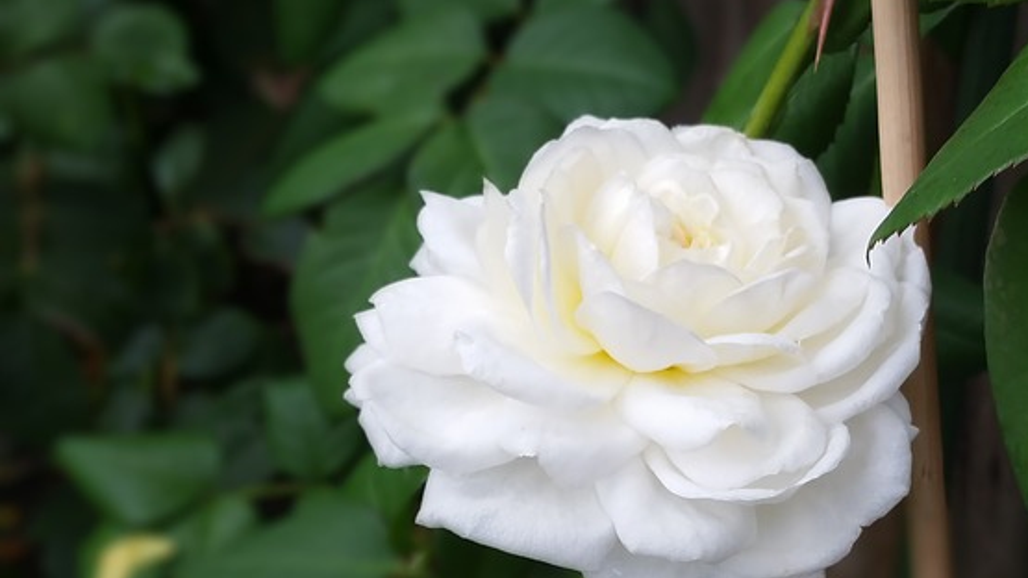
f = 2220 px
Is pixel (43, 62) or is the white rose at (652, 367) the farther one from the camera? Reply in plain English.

Pixel (43, 62), it's more distant.

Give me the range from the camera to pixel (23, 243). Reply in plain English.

Close to 70.1cm.

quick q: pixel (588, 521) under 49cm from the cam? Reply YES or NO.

YES.

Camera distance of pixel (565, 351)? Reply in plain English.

Around 30.8cm.

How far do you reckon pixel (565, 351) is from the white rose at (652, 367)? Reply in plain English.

1.3cm or so.

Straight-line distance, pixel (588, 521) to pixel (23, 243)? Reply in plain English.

Just about 44.9cm.

